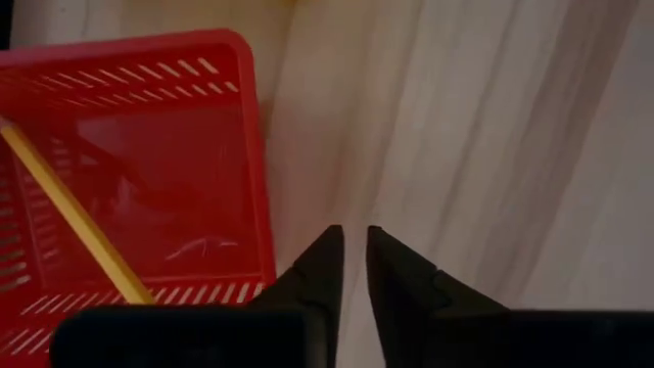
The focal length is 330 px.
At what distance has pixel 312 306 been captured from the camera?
5.8 cm

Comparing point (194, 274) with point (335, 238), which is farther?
point (194, 274)

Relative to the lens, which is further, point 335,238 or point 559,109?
point 559,109

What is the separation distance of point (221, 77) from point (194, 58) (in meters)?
0.02

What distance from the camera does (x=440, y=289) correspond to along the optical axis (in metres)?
0.07

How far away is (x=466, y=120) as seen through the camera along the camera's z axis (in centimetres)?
15.3

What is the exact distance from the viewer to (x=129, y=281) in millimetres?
117

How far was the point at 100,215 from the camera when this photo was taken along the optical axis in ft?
0.53

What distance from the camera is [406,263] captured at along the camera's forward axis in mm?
77

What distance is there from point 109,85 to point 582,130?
20.3 cm

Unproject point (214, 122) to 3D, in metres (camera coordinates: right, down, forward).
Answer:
(-0.054, -0.030, 0.154)

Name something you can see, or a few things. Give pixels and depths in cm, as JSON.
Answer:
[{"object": "red bin", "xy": [134, 153], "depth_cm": 15.7}, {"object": "yellow pencil", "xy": [71, 209], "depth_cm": 12.0}]

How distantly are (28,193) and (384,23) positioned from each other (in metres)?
0.19

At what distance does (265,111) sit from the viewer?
0.507 ft

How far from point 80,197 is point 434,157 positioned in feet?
0.57

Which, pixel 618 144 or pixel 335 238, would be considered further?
pixel 618 144

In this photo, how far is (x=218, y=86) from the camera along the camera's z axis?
13.4 cm

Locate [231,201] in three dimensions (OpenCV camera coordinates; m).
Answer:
(-0.047, 0.007, 0.159)
